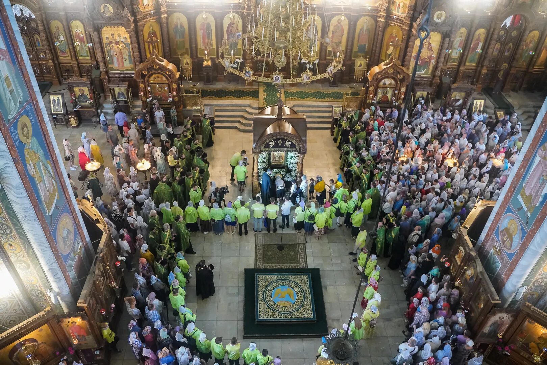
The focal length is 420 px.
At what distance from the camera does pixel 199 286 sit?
12258mm

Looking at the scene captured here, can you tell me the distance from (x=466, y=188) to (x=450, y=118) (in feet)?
17.5

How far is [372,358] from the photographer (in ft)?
36.8

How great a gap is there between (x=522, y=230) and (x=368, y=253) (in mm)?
6952

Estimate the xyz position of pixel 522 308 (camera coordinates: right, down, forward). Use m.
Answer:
(5.97, 3.02, 10.10)

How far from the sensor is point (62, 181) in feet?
31.3

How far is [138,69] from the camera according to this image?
18922 millimetres

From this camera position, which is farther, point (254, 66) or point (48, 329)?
point (254, 66)

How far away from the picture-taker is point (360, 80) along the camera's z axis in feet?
77.9

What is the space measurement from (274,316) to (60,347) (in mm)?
5544

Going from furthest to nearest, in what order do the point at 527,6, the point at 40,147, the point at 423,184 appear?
the point at 527,6
the point at 423,184
the point at 40,147

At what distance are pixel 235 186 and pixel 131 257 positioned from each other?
5.12 metres

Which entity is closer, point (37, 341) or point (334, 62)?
point (37, 341)

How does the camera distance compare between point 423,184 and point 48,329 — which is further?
point 423,184

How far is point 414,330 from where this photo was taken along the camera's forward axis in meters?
10.9

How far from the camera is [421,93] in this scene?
21.8 meters

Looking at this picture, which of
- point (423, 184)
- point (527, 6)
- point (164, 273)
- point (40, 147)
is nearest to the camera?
point (40, 147)

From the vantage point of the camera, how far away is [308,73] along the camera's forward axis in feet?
40.7

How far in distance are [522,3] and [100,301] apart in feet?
74.9

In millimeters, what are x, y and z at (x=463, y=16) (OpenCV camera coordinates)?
(9401, -8253, 20891)

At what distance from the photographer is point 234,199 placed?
16.4 metres

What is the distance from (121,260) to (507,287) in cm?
1040

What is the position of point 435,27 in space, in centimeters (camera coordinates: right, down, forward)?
(794, -760, 2061)
